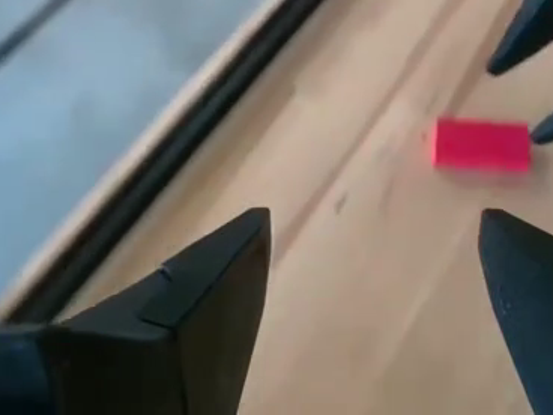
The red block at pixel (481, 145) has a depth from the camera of 32 cm.
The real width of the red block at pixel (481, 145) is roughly 3 cm.
